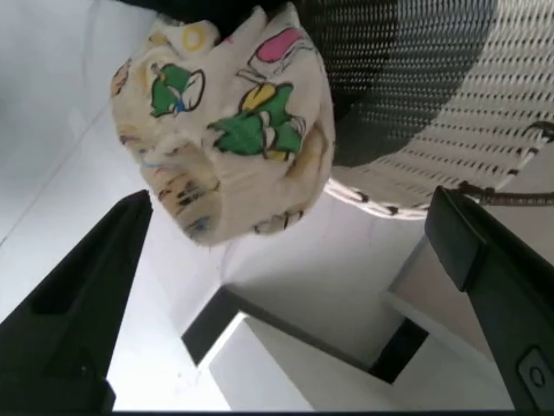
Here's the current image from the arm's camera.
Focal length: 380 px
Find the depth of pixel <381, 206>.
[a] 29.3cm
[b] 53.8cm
a
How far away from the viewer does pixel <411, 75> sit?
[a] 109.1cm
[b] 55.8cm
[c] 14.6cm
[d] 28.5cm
b
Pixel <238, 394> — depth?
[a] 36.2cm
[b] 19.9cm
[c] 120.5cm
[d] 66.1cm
d
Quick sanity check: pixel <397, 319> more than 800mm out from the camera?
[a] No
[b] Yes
b
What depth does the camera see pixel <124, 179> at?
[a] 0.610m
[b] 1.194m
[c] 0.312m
a
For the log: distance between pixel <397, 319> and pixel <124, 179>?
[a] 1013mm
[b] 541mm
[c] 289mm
a
